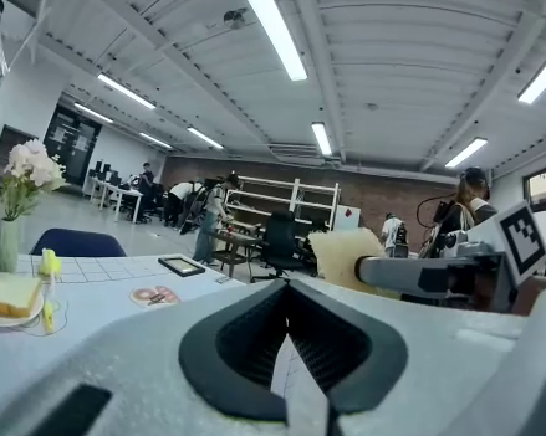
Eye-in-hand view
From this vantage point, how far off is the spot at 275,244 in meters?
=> 2.72
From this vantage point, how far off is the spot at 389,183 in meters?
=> 4.09
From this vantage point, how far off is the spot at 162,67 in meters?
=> 2.24
